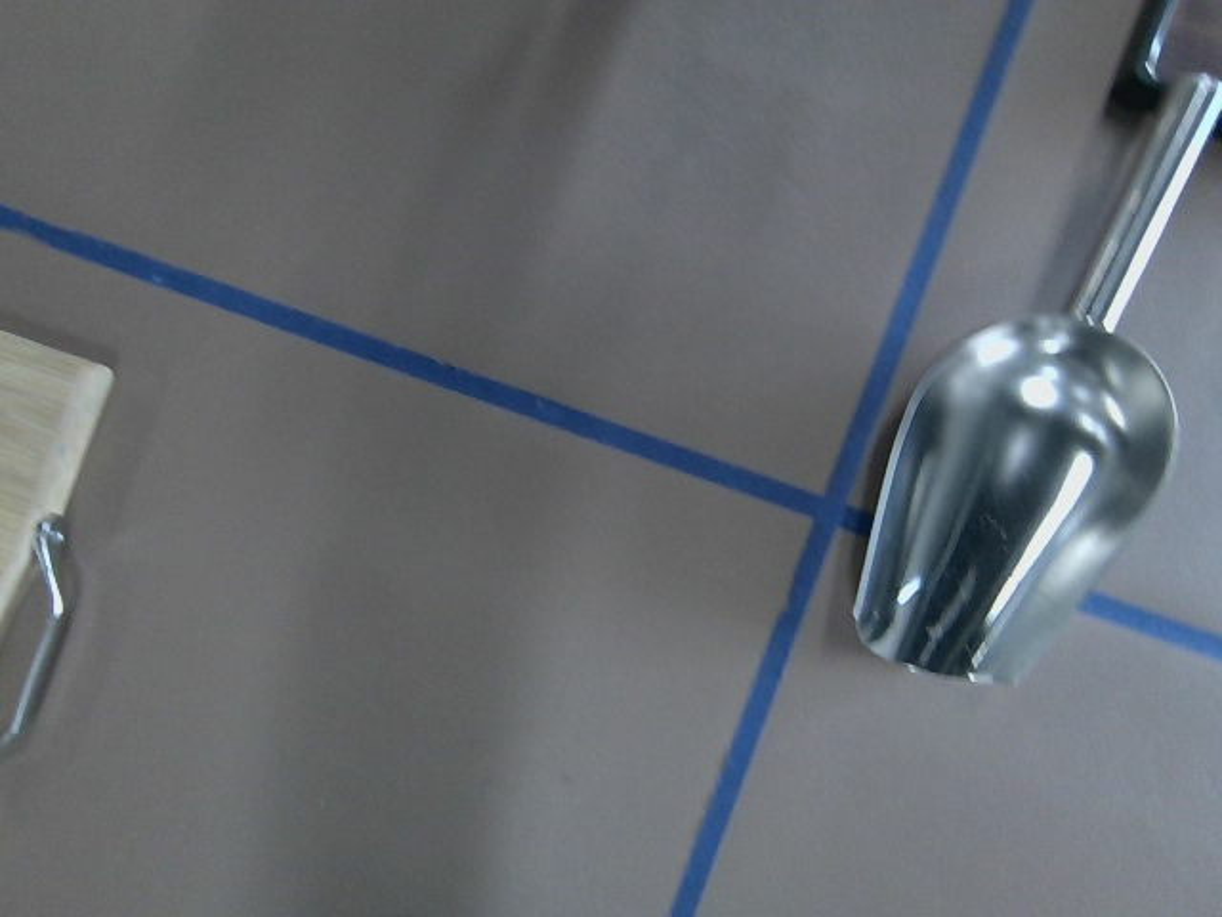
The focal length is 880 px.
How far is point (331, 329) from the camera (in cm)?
35.6
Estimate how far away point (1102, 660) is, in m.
0.36
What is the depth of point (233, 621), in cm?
35.4
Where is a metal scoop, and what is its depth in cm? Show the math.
Location: (1012, 497)
Edges: (987, 327), (1173, 454)
Size in pixels = sqrt((1173 - 987)^2 + (454 - 327)^2) = 225 px
Actual size ≈ 8.2 cm
Distance = focal length * actual size / size in pixels = 880 * 8.2 / 225 = 32.1 cm
